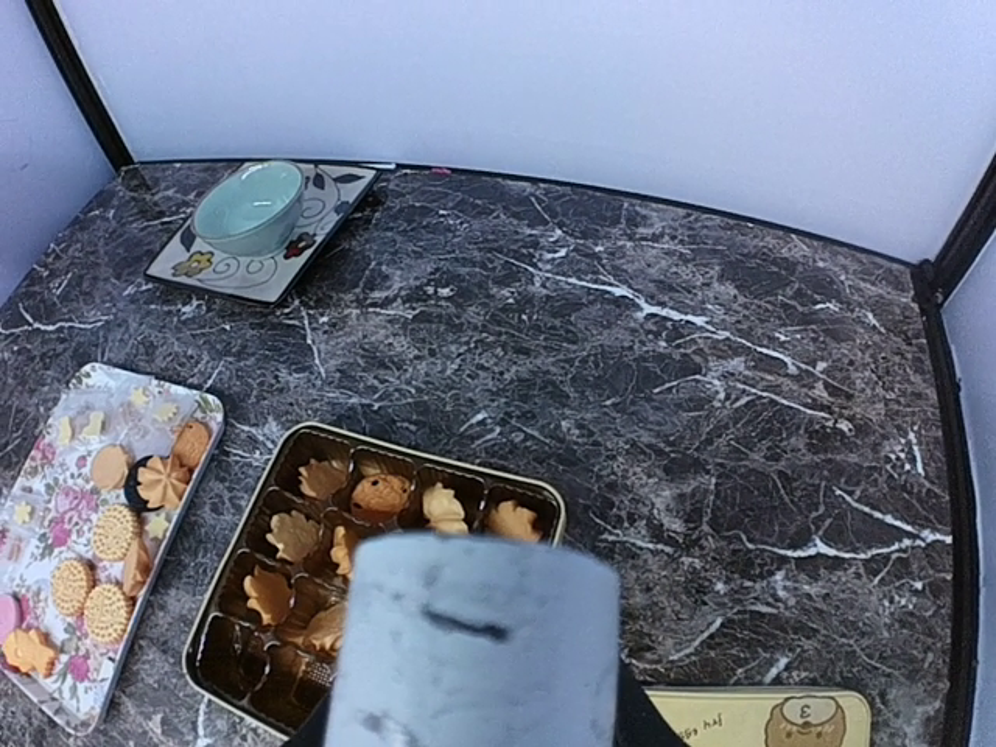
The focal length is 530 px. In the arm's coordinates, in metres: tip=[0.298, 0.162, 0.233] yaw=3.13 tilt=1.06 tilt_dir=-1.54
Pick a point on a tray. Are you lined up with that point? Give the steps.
Tray: at (257, 669)
Spot straight below the gripper: (485, 645)
Gap right in the picture ≈ -0.141 m
Gap up in the picture ≈ -0.003 m
Picture right, in the arm's axes = (cos(yaw), sin(yaw)) = (cos(3.13), sin(3.13)) = (-1.000, 0.012)
Picture up, in the arm's axes = (-sin(yaw), cos(yaw)) = (-0.012, -1.000)
Move = gap right · picture right + gap up · picture up = -0.141 · (-1.000, 0.012) + (-0.003) · (-0.012, -1.000) = (0.141, 0.001) m
Target = tip + move = (0.298, 0.162) + (0.141, 0.001) = (0.439, 0.163) m
Distance to move = √(0.141² + 0.001²) = 0.141 m
Lined up (within 0.02 m)? 0.141 ≥ 0.02, so no
